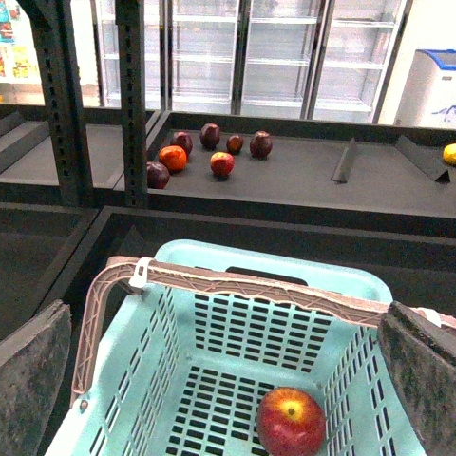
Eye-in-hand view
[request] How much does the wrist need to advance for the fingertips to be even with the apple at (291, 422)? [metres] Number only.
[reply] 0.192
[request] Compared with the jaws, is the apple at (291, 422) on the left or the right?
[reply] right
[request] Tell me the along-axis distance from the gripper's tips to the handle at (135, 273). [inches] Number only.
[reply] 6.2
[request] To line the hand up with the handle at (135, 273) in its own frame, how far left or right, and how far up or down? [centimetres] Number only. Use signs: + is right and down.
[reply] (-4.9, 10.2)
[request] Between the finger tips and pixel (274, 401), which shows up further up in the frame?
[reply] the finger tips
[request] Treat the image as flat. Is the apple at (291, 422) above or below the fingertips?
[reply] below
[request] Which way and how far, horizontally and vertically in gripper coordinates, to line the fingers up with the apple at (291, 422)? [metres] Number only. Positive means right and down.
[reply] (0.111, 0.340)
